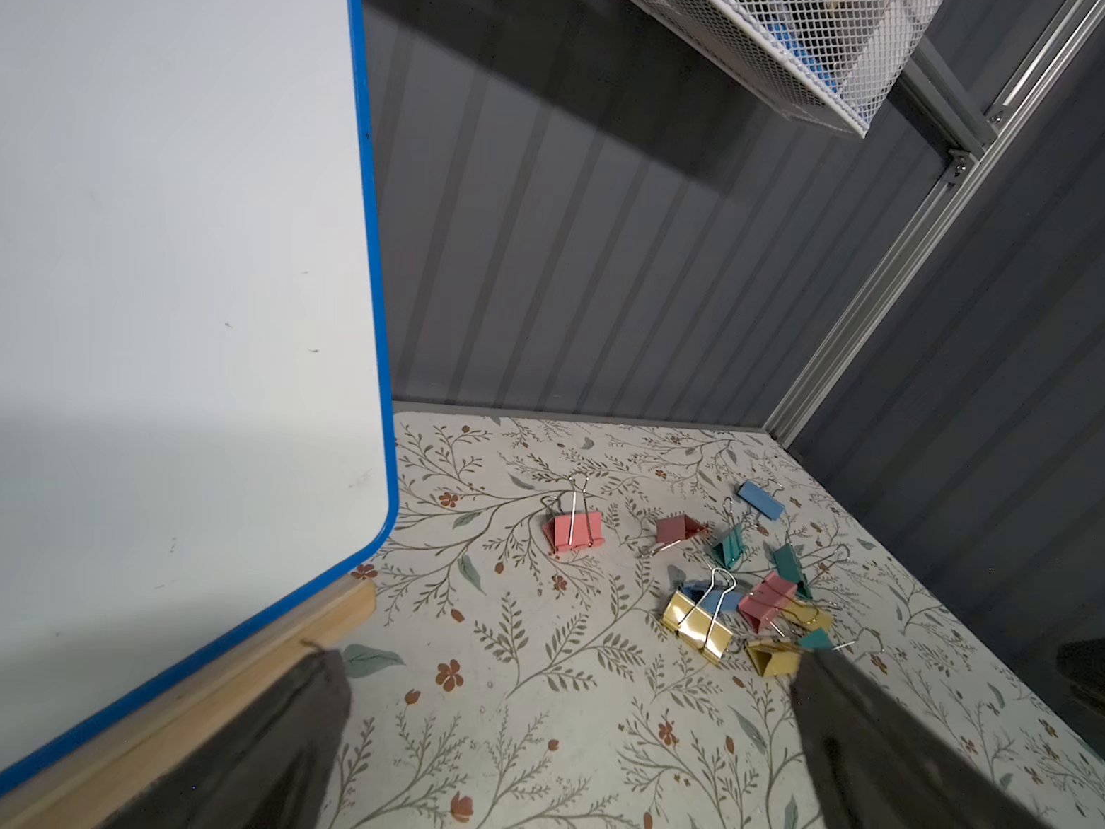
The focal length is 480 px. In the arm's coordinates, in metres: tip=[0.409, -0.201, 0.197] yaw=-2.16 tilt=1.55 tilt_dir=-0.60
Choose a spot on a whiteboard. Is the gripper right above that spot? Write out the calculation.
Whiteboard: pixel (142, 435)
Where the gripper would land: below the picture
Error right in the picture ≈ -0.119 m
Error up in the picture ≈ 0.055 m
Picture right, in the arm's axes = (cos(yaw), sin(yaw)) = (cos(-2.16), sin(-2.16)) = (-0.556, -0.831)
Picture up, in the arm's axes = (-sin(yaw), cos(yaw)) = (0.831, -0.556)
Move = error right × picture right + error up × picture up = -0.119 × (-0.556, -0.831) + 0.055 × (0.831, -0.556) = (0.112, 0.068) m
Target = tip + move = (0.409, -0.201) + (0.112, 0.068) = (0.521, -0.133) m
Distance to move = √(0.112² + 0.068²) = 0.131 m
Lined up (within 0.02 m)? 0.131 ≥ 0.02, so no
